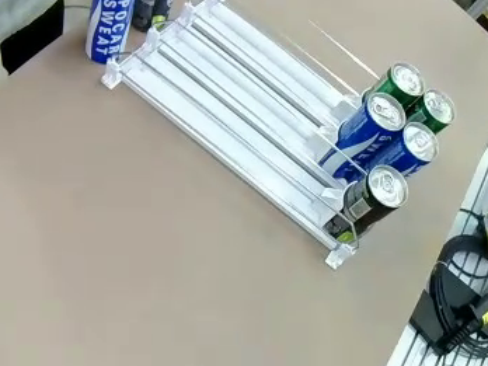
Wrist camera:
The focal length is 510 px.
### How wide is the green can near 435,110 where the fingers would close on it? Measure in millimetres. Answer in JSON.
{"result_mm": 49}

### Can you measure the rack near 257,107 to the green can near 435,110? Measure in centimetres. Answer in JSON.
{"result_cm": 23.2}

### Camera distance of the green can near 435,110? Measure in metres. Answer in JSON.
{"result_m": 0.605}

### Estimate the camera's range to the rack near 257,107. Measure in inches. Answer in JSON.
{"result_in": 25.8}

